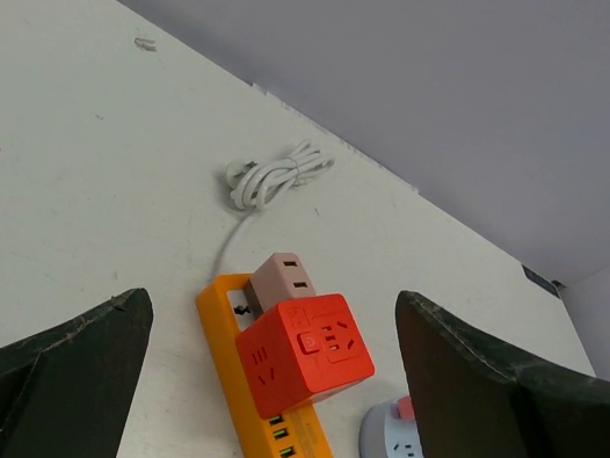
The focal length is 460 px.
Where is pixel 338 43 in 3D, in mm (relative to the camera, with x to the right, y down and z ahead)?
(42, -236, 591)

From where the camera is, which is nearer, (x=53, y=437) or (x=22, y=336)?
(x=53, y=437)

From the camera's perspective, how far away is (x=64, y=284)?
29.3cm

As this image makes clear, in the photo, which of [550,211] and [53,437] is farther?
[550,211]

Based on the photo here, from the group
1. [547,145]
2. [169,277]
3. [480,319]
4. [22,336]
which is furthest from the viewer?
[547,145]

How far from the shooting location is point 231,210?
43.7 centimetres

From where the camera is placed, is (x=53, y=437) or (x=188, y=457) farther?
(x=188, y=457)

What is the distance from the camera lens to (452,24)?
572 millimetres

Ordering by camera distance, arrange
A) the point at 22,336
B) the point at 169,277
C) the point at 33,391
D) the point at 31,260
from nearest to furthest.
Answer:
1. the point at 33,391
2. the point at 22,336
3. the point at 31,260
4. the point at 169,277

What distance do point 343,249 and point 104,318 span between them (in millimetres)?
414

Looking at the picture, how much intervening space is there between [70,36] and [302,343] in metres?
0.382

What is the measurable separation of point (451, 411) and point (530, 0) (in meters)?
0.593

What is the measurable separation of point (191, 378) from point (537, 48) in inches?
22.50

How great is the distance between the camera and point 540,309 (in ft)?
2.534

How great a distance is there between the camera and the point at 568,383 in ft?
0.240

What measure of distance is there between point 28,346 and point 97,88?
15.23 inches

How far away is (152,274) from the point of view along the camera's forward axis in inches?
13.42

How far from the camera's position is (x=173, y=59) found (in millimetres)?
524

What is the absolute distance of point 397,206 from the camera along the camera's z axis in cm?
65.9

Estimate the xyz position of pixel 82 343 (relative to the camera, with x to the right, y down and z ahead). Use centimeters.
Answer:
(-5.0, 2.6, 10.0)

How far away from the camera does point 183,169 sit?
42.8 cm

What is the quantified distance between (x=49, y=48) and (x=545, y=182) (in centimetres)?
71.2

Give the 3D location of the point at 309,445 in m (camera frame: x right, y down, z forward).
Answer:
(0.003, 0.147, 0.301)
